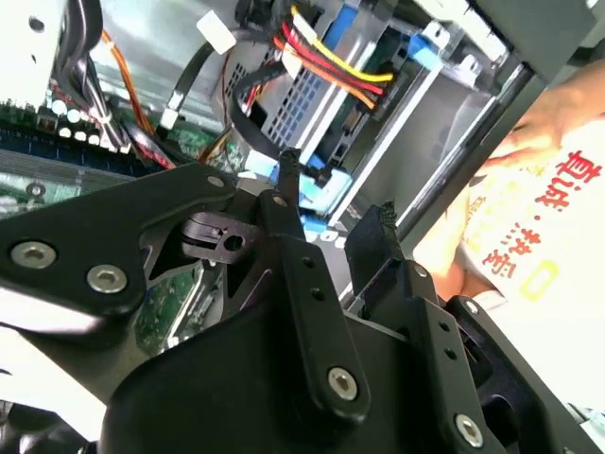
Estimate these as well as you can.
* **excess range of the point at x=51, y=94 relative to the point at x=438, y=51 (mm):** 59
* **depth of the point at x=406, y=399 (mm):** 75
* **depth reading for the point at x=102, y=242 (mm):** 70
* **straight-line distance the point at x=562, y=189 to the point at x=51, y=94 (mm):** 664
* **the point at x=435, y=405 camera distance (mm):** 69
